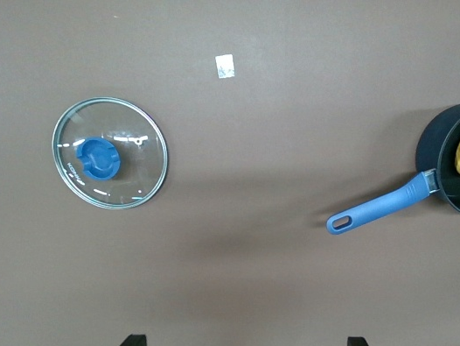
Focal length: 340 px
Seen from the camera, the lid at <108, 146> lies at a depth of 18.5 inches.
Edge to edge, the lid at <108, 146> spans 6.6 inches.
